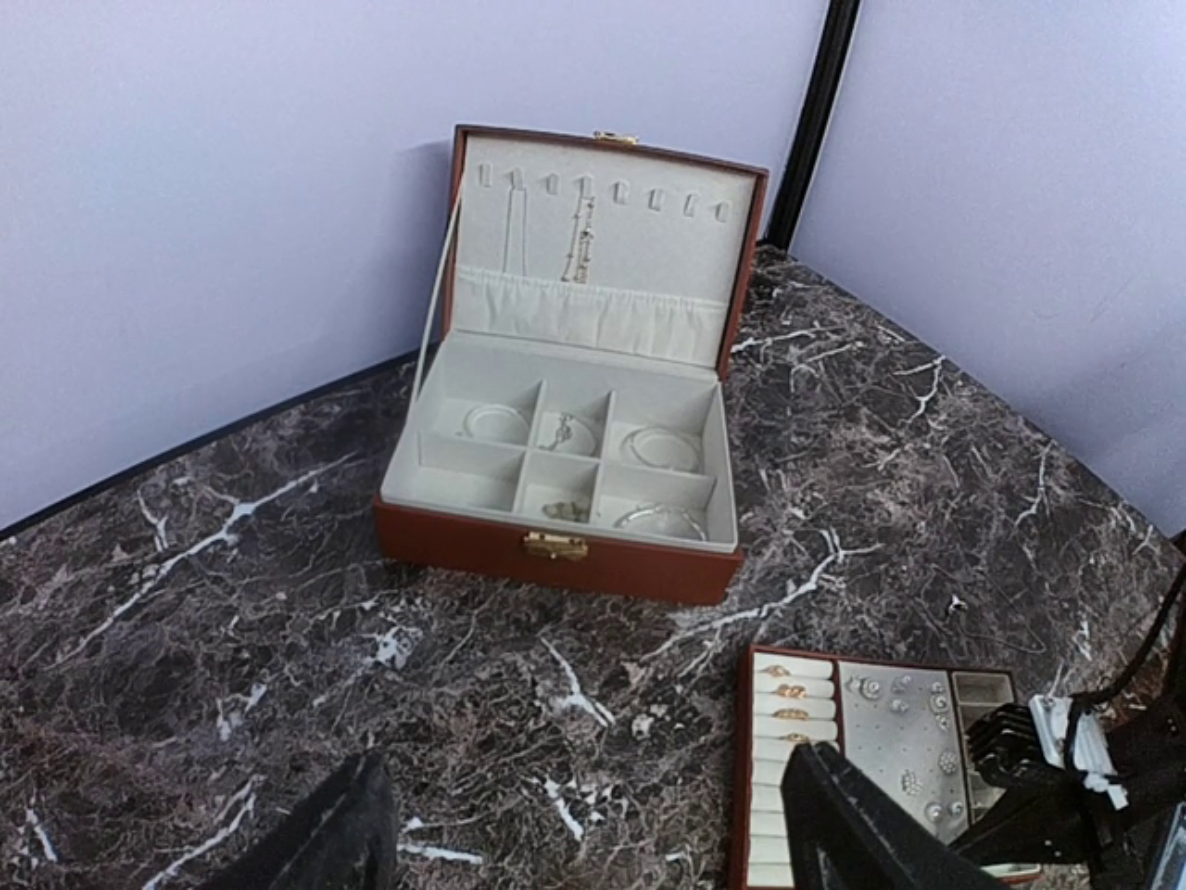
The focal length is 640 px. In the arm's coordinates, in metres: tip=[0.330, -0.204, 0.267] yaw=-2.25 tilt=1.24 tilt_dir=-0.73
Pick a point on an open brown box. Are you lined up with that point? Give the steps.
Open brown box: at (555, 551)
Going straight down, the gripper lands: below the picture
Error right in the picture ≈ 0.008 m
Error up in the picture ≈ 0.203 m
Picture right, in the arm's axes = (cos(yaw), sin(yaw)) = (cos(-2.25), sin(-2.25)) = (-0.628, -0.778)
Picture up, in the arm's axes = (-sin(yaw), cos(yaw)) = (0.778, -0.628)
Move = error right * picture right + error up * picture up = 0.008 * (-0.628, -0.778) + 0.203 * (0.778, -0.628) = (0.153, -0.134) m
New position = tip + move = (0.330, -0.204) + (0.153, -0.134) = (0.483, -0.338) m
Distance to move = sqrt(0.153^2 + (-0.134)^2) = 0.203 m
Lined up (within 0.02 m)? 0.203 >= 0.02, so no
